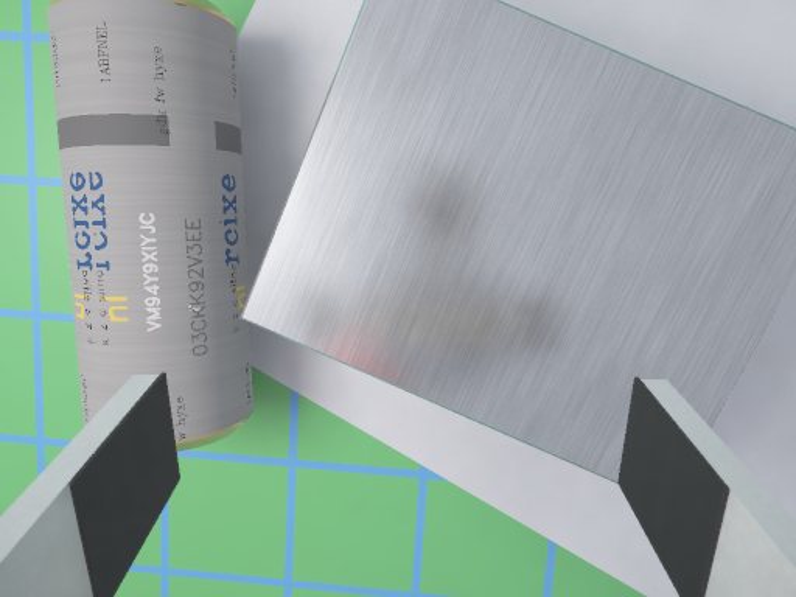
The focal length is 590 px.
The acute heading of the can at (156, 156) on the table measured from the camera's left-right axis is 90°.
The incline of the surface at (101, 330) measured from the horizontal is 16°.
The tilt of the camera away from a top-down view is 9°.
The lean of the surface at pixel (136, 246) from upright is 79°.
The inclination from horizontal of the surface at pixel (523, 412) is 0°.
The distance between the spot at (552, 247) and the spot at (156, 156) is 4.4 inches.
